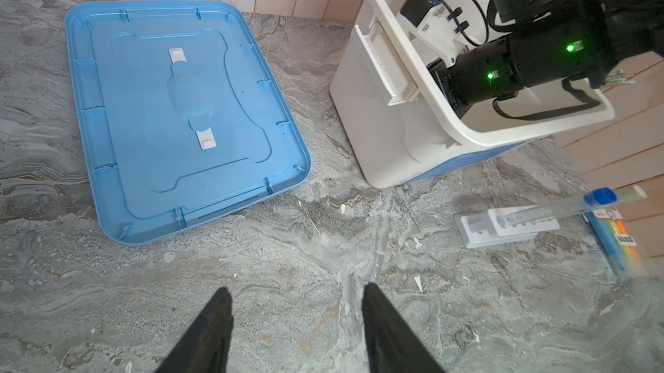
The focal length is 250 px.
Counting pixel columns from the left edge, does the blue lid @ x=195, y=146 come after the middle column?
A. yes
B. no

B

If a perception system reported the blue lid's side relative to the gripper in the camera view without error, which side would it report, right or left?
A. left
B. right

A

